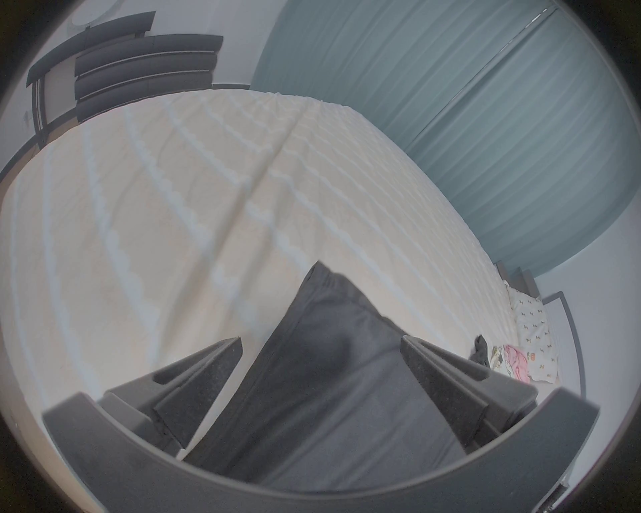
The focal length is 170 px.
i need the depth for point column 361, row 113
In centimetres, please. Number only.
107.6

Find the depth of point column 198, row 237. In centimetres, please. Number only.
14.1

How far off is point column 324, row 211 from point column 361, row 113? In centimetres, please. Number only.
136.4

